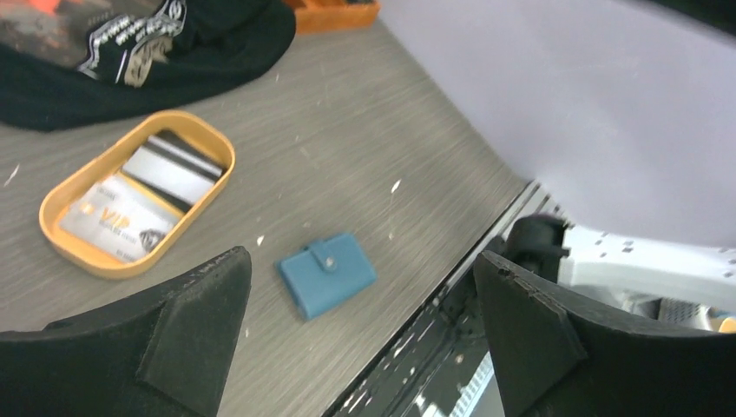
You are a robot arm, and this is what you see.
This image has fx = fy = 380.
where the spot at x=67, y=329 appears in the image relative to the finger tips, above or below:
Below.
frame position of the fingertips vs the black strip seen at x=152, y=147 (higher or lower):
Lower.
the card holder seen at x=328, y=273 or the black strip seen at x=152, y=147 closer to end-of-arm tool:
The card holder.
